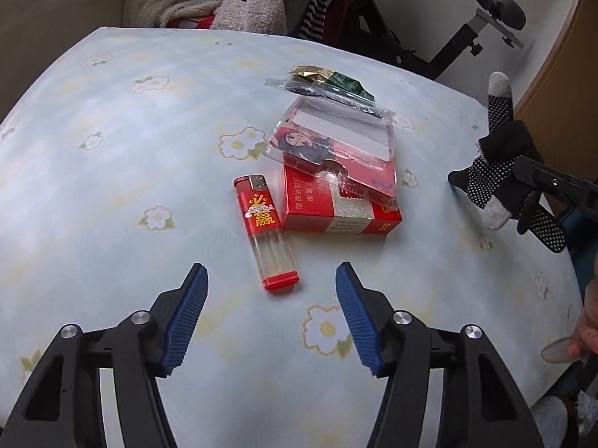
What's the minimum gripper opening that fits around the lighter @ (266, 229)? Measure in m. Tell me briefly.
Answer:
The lighter @ (266, 229): about 0.021 metres.
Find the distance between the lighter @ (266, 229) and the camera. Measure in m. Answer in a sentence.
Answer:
That's 0.167 metres.
